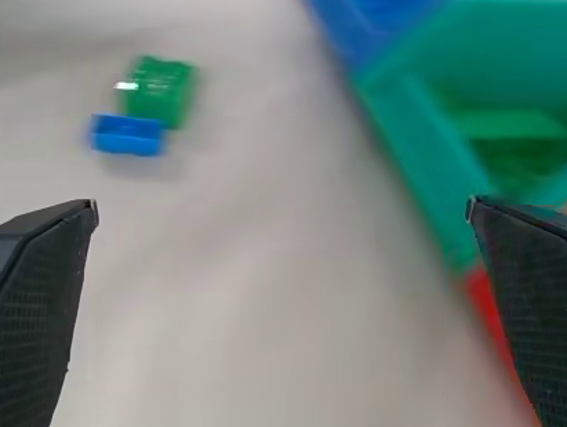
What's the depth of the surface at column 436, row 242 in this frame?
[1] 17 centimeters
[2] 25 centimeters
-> 2
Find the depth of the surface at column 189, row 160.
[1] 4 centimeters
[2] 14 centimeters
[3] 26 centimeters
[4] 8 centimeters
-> 3
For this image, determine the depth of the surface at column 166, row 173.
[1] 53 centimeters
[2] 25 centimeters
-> 2
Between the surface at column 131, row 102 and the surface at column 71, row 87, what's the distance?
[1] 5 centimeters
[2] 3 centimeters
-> 1
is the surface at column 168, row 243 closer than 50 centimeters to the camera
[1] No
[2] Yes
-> 2
